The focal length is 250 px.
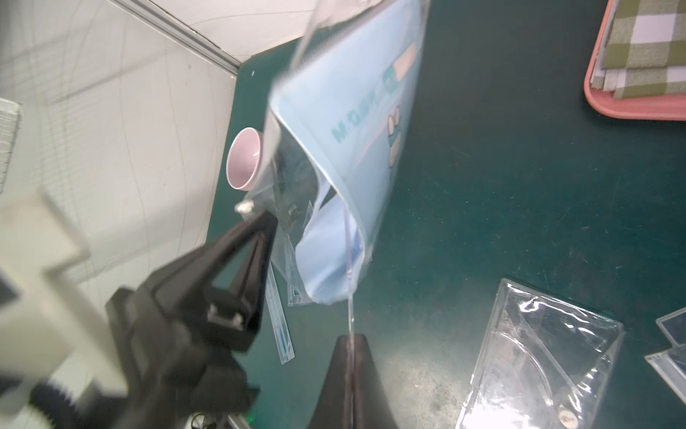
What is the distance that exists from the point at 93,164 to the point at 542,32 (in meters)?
0.774

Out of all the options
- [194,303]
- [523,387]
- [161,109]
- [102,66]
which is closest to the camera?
[194,303]

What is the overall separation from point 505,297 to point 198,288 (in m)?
0.271

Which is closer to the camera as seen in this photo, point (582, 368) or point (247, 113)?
point (582, 368)

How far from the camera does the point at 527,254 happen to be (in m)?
0.243

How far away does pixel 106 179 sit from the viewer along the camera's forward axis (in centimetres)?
52.9

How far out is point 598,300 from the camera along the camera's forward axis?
0.209 m

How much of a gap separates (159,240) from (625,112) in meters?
0.808

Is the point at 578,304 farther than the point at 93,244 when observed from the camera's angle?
No

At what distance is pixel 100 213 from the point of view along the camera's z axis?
1.735 feet

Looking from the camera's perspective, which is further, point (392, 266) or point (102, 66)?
point (102, 66)

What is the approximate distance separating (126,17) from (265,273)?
0.678 metres

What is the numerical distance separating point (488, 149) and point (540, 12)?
0.151m

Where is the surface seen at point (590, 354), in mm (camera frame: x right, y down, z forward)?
(210, 111, 206)

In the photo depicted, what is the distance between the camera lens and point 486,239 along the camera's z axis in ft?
0.875

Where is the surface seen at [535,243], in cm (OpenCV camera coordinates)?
(19.1, 2.7, 24.0)

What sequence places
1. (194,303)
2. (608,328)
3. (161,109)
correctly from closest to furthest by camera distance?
1. (194,303)
2. (608,328)
3. (161,109)

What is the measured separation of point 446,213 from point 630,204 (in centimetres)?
15.1

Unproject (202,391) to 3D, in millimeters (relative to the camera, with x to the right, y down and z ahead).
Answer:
(-75, 88, 136)

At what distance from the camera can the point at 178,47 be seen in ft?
1.940

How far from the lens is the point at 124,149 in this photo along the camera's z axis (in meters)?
0.544

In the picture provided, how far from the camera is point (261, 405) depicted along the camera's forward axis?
1.457 feet

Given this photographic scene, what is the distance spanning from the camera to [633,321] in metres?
0.195
